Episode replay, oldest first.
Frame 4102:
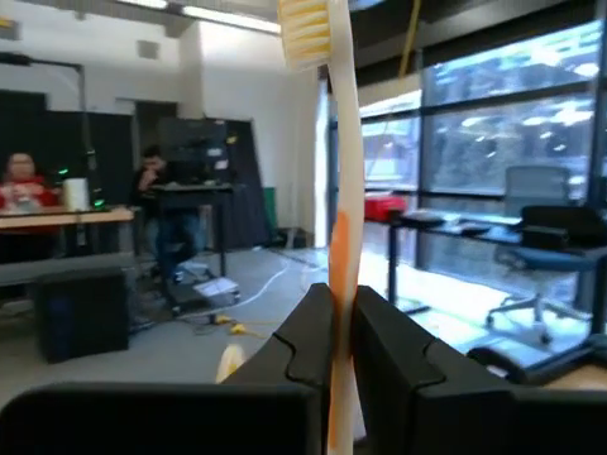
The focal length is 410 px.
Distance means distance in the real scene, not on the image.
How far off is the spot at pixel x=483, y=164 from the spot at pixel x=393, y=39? 1.49 m
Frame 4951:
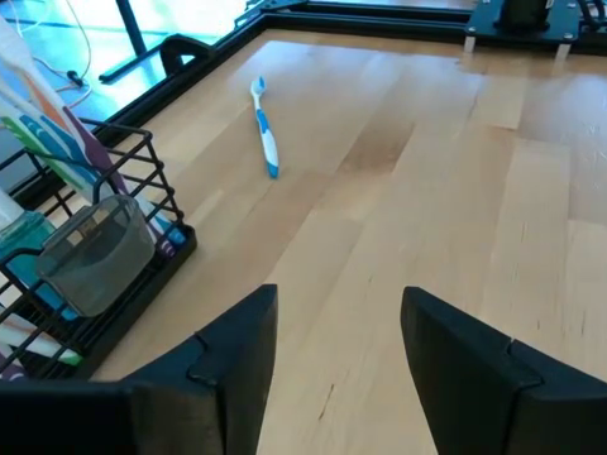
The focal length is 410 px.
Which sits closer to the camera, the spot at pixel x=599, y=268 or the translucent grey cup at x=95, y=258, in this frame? the translucent grey cup at x=95, y=258
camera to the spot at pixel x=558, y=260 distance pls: 0.28 m
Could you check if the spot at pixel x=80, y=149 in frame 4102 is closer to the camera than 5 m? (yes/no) yes
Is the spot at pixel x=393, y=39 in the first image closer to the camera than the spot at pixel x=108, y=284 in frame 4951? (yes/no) no
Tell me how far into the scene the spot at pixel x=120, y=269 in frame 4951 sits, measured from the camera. 0.23 m
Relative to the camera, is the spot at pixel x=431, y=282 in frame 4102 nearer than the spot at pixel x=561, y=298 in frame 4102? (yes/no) no
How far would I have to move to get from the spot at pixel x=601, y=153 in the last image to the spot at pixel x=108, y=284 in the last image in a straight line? 0.41 m
